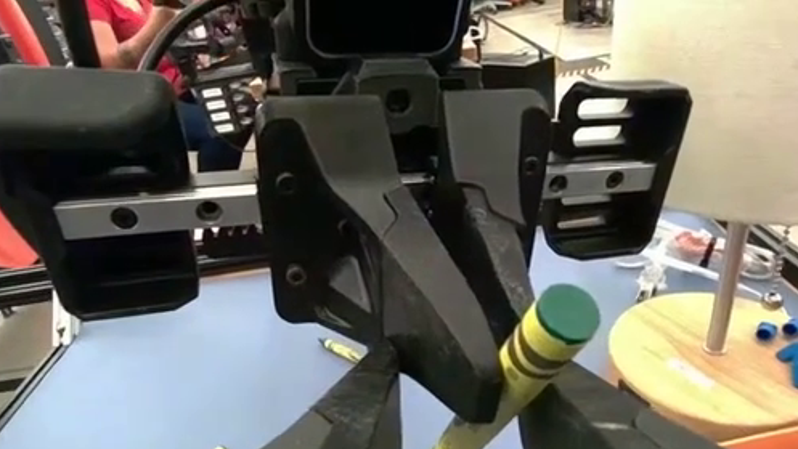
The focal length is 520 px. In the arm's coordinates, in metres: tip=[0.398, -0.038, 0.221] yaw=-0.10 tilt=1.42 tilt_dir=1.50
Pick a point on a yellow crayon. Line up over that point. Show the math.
Yellow crayon: at (554, 332)
Where the gripper would land: (457, 372)
Error right in the picture ≈ 0.014 m
Error up in the picture ≈ -0.029 m (as if seen from straight overhead; perspective puts the point's pixel above the landing spot)
Picture right, in the arm's axes = (cos(yaw), sin(yaw)) = (cos(-0.10), sin(-0.10)) = (0.995, -0.100)
Picture up, in the arm's axes = (-sin(yaw), cos(yaw)) = (0.100, 0.995)
Move = error right · picture right + error up · picture up = 0.014 · (0.995, -0.100) + (-0.029) · (0.100, 0.995) = (0.011, -0.030) m
Goal = tip + move = (0.398, -0.038) + (0.011, -0.030) = (0.409, -0.068) m
Distance to move = √(0.011² + (-0.030)²) = 0.032 m
Lined up before the move (within 0.02 m)? 0.032 ≥ 0.02, so no
